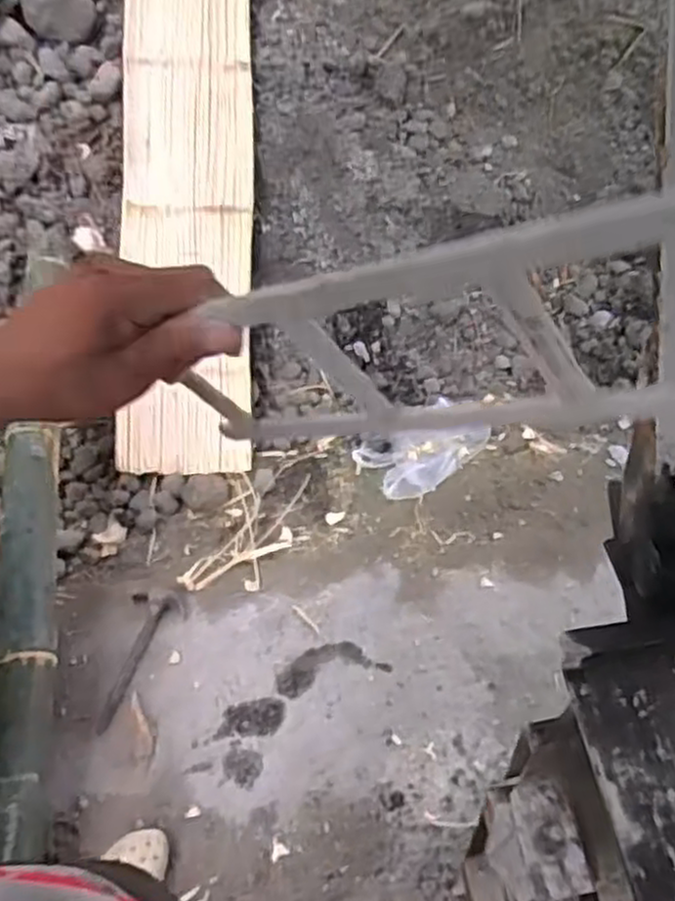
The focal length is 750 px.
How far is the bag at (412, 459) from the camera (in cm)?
186.2
